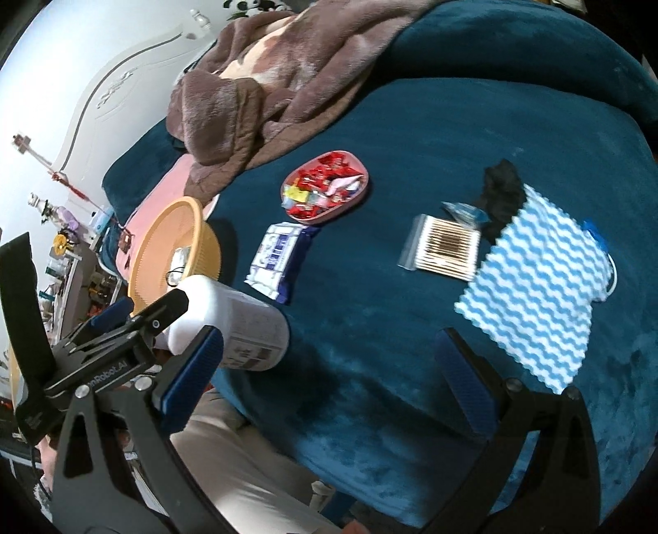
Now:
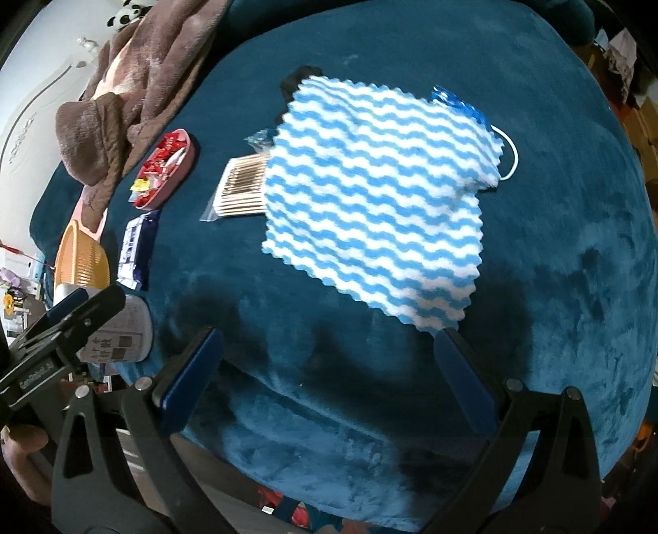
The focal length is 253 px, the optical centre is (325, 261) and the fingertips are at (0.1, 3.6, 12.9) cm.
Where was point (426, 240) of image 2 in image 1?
[564, 330]
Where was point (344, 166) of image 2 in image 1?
[538, 269]
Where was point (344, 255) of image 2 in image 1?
[521, 331]
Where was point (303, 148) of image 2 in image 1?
[519, 248]
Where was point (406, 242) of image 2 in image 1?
[554, 329]
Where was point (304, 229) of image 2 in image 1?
[500, 305]
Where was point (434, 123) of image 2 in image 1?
[588, 253]
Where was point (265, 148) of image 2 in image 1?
[473, 224]
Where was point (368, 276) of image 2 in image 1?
[529, 347]
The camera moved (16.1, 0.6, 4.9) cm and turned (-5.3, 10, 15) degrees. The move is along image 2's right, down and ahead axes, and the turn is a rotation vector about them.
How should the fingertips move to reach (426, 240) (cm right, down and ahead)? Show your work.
In image 1: (564, 330)
Lens distortion: too large to triangulate
Depth by eye ≈ 16.6 cm
Right of the camera ≈ 7.1 cm
Down from the camera ≈ -1.4 cm
Offset = (right, down, depth) - fingertips = (7.1, -1.4, 16.6) - (0.1, 3.6, 12.9) = (7.0, -5.0, 3.7) cm
Would the fingertips close on that exact spot? no
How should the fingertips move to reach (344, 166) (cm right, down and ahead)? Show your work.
In image 1: (538, 269)
Lens distortion: too large to triangulate
Depth by eye ≈ 17.5 cm
Right of the camera ≈ 1.4 cm
Down from the camera ≈ -6.9 cm
Offset = (right, down, depth) - fingertips = (1.4, -6.9, 17.5) - (0.1, 3.6, 12.9) = (1.3, -10.5, 4.6) cm
Would the fingertips close on that exact spot? no
